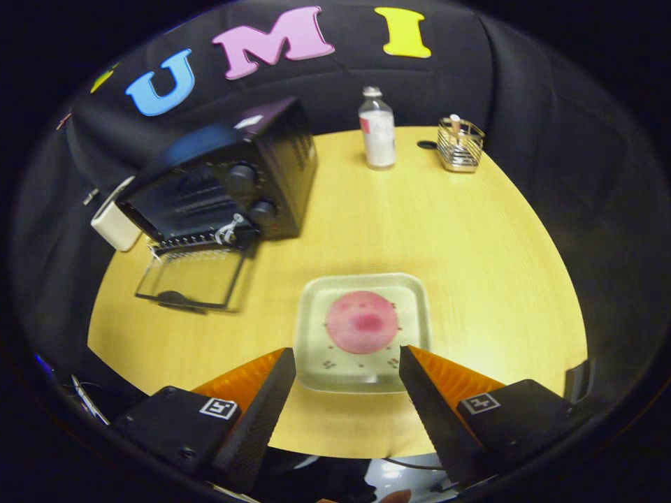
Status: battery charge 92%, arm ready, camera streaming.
how much further is the point at column 337, row 244 than the black toaster oven located at column 231, row 186 from the cam
I need it in centimetres.

9.5 centimeters

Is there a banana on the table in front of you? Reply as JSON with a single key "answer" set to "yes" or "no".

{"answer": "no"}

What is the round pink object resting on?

A pale square plate

I want the depth gap: how far behind the yellow wooden table located at column 484, row 265 is the point at column 211, row 316? I need it in centimetres.

4.7 centimeters

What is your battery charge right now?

92%

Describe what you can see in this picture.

A two-fingered gripper with orange inner pads points at a yellow wooden table holding a pale plate with a round pink item, a black toaster oven with its door open, a bottle and a small wire basket, with colourful letters on a dark curtain behind.

